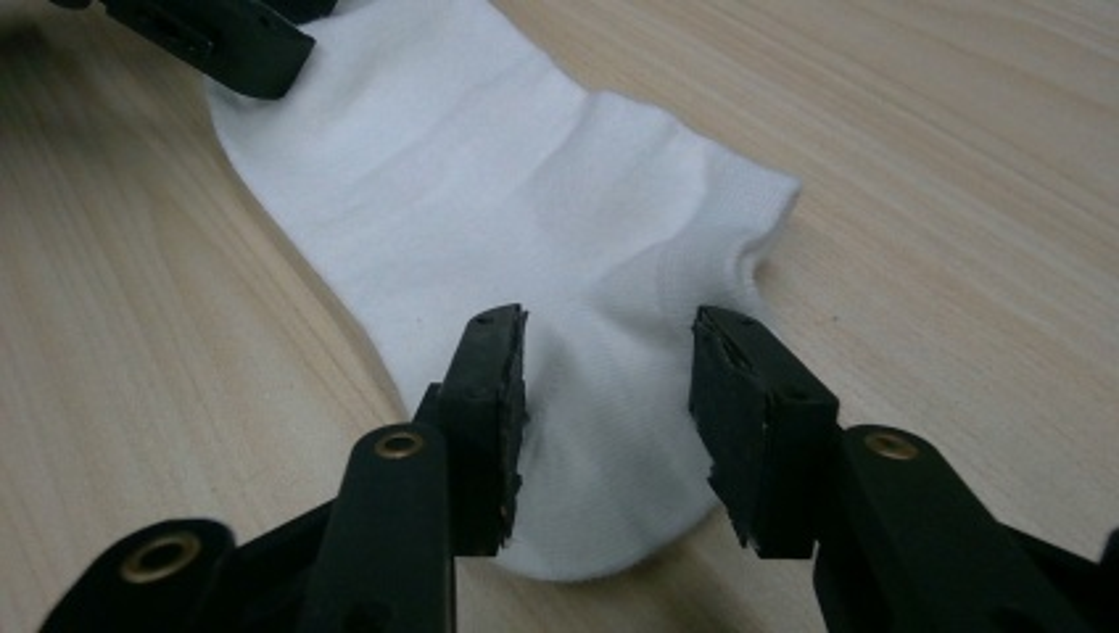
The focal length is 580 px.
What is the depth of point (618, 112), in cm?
12.7
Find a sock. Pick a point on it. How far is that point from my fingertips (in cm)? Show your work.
Where the fingertips would meet: at (603, 349), depth ≈ 11.2 cm
Sock: at (471, 188), depth ≈ 13.3 cm
Forward = object depth − fingertip depth = 13.3 − 11.2 = 2.1 cm
Right of the fingertips ≈ -2.9 cm
Down from the fingertips ≈ -3.6 cm
Distance = √(forward² + right² + down²) = √(2.1² + (-2.9)² + (-3.6)²) = 5.1 cm
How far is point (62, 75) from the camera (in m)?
0.182
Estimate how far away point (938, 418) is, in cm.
11.1
